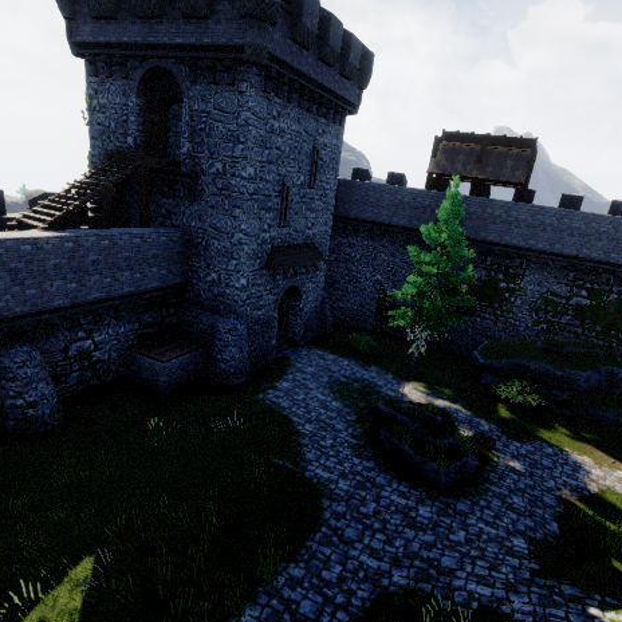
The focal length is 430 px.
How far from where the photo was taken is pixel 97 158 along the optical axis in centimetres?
2340

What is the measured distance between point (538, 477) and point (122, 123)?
24498 millimetres

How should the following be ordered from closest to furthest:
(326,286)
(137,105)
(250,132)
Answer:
1. (250,132)
2. (137,105)
3. (326,286)

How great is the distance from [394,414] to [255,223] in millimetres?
10919

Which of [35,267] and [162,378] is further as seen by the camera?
[162,378]

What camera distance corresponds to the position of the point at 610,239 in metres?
24.9

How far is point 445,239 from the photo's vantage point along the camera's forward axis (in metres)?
21.8

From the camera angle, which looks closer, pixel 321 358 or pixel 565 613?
pixel 565 613

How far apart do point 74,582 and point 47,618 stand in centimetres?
91

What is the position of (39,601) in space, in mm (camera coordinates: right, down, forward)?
(-6307, 6789, 9634)

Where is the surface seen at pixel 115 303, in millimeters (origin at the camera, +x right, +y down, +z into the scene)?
(-8173, -202, 18578)

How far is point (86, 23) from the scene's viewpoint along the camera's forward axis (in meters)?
21.3

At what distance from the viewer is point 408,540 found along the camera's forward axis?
38.4 feet

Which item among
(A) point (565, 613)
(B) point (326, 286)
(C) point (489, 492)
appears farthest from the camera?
(B) point (326, 286)

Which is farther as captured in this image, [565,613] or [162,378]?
[162,378]

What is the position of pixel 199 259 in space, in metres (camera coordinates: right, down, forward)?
(-5.42, -2.40, 21.64)

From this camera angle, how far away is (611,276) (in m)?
25.5

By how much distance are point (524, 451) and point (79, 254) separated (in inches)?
773

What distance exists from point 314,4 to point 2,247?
15562 millimetres

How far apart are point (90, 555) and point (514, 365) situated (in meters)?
21.7

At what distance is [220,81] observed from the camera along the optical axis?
19222 millimetres

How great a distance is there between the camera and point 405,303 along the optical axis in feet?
104

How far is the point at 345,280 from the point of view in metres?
33.7
